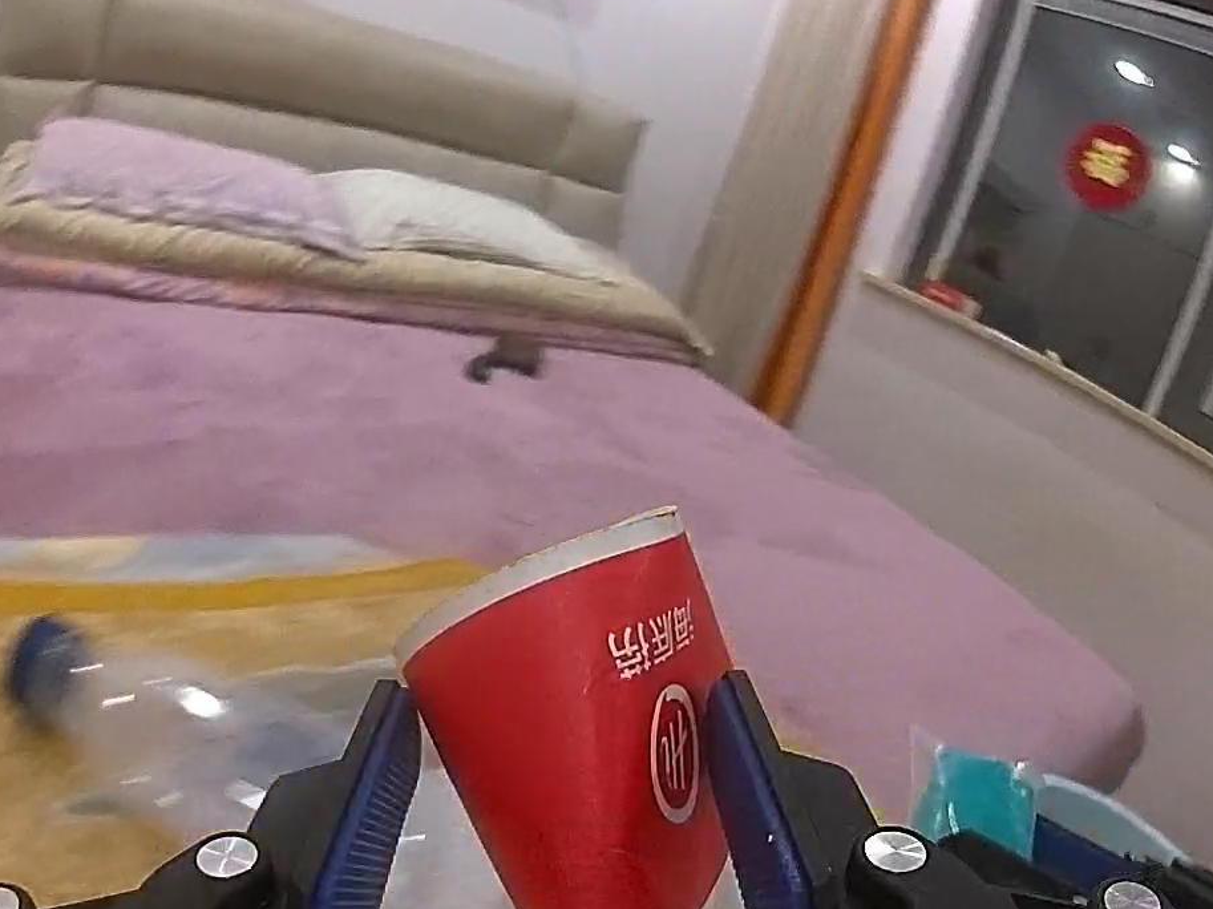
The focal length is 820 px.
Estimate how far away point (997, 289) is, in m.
2.117
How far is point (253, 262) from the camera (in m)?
1.418
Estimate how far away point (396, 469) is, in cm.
100.8
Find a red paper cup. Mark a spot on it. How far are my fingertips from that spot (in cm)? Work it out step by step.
Where the fingertips would meet: at (565, 712), depth ≈ 13.1 cm
Red paper cup: at (562, 682), depth ≈ 10.7 cm
Forward = object depth - fingertip depth = 10.7 - 13.1 = -2.4 cm
Right of the fingertips ≈ 0.0 cm
Down from the fingertips ≈ -1.0 cm
Straight-line distance = √(forward² + right² + down²) = √((-2.4)² + 0.0² + (-1.0)²) = 2.6 cm
